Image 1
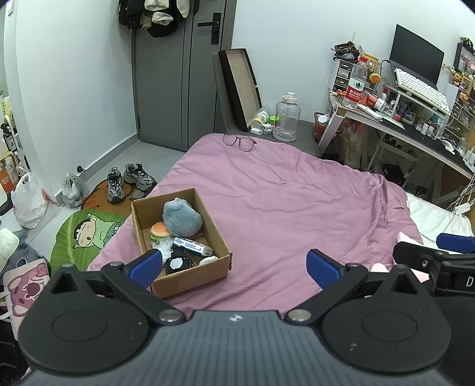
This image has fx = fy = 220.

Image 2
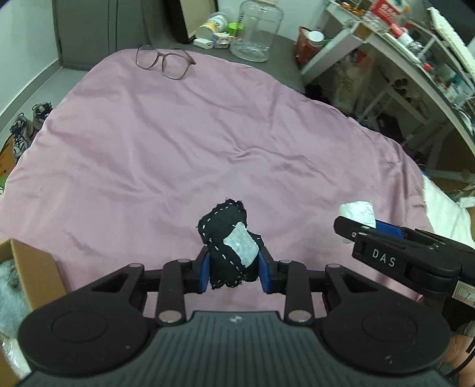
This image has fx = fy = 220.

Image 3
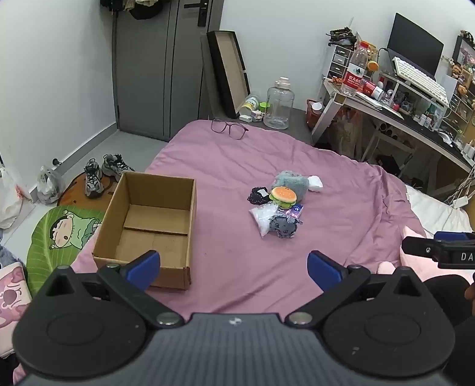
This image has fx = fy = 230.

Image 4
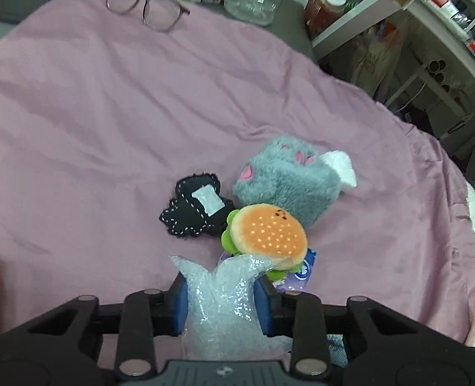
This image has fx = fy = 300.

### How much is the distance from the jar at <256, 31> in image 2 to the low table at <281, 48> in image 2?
Estimated: 22.0cm.

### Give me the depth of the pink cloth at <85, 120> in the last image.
It's 25.7cm away.

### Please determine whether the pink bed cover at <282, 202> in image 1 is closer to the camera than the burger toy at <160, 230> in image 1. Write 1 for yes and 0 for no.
0

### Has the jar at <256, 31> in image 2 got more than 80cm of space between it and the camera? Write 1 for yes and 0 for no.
0

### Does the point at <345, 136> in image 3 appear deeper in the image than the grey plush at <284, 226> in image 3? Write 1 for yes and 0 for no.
1

